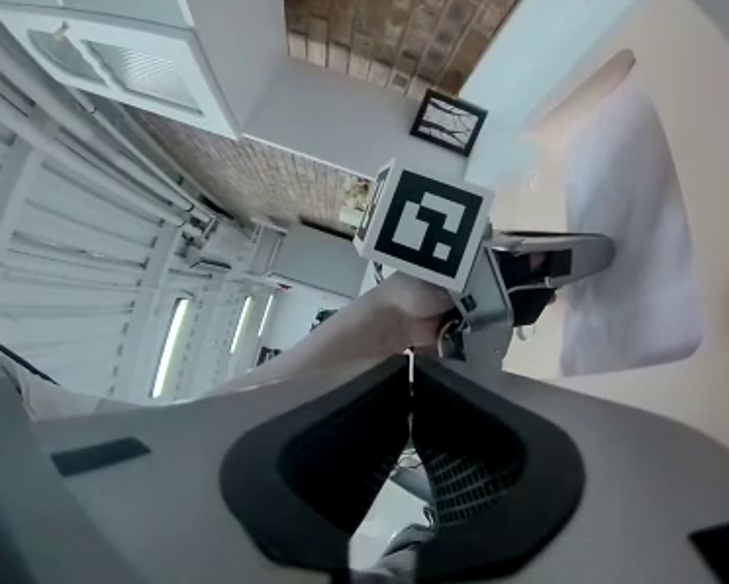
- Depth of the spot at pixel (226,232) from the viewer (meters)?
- Approx. 3.857 meters.
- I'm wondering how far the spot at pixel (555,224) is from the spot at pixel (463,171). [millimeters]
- Approx. 413 millimeters.
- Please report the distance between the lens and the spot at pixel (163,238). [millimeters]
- Approx. 3027 millimeters.
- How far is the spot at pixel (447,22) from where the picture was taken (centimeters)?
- Approx. 41.8 centimeters.
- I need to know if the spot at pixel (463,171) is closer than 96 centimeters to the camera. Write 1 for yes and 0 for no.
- 1
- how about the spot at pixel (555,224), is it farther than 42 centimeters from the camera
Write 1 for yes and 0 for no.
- 0
